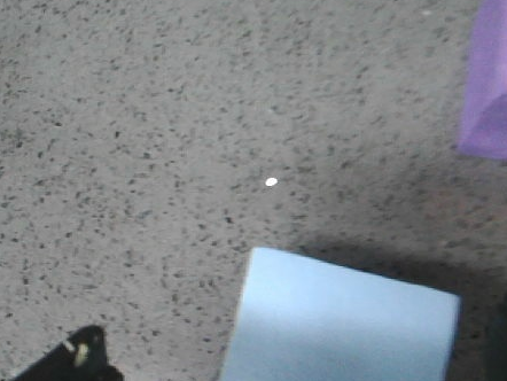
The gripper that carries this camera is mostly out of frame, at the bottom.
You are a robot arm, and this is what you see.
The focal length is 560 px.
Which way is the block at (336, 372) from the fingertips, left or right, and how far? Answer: Probably 1.0 centimetres to the right.
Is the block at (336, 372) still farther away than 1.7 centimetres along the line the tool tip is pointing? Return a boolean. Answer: True
